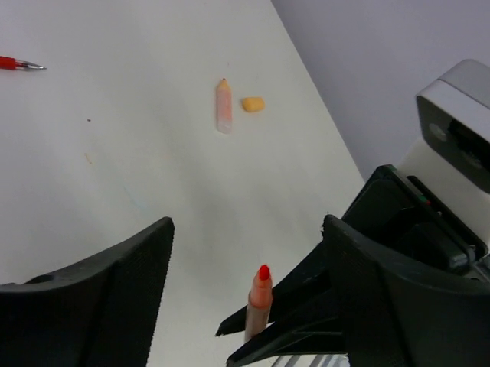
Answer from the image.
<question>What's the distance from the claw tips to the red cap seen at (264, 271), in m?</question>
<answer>roughly 0.031 metres</answer>
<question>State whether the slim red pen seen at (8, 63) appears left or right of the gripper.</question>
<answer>Left, no doubt.</answer>
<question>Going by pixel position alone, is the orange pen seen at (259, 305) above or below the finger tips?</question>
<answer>The orange pen seen at (259, 305) appears below the finger tips in the picture.</answer>
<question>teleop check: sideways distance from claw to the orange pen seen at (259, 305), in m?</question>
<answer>0.006 metres right.</answer>
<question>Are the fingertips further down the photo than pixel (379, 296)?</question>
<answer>No.</answer>
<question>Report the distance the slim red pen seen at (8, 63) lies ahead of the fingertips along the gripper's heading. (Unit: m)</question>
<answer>I'd say 0.185 metres.</answer>
